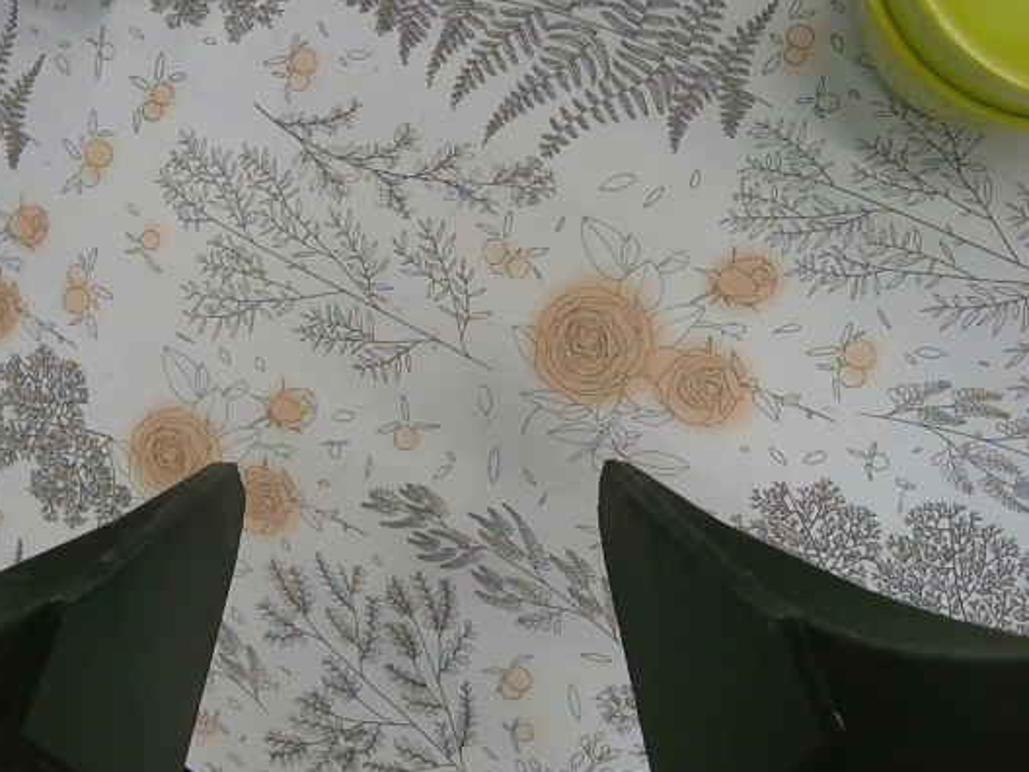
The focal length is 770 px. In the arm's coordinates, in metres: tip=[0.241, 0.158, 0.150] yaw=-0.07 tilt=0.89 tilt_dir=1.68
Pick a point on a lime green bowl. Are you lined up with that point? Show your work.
Lime green bowl: pixel (952, 30)
Spot straight below the gripper: (501, 434)
Offset right in the image ≈ 0.118 m
Offset up in the image ≈ 0.106 m
Image right, in the arm's axes = (cos(yaw), sin(yaw)) = (cos(-0.07), sin(-0.07)) = (0.998, -0.070)
Image up, in the arm's axes = (-sin(yaw), cos(yaw)) = (0.070, 0.998)
Move = offset right · image right + offset up · image up = 0.118 · (0.998, -0.070) + 0.106 · (0.070, 0.998) = (0.125, 0.098) m
New position = tip + move = (0.241, 0.158) + (0.125, 0.098) = (0.366, 0.256) m
Length of the move = √(0.125² + 0.098²) = 0.159 m
Lined up (within 0.02 m)? 0.159 ≥ 0.02, so no
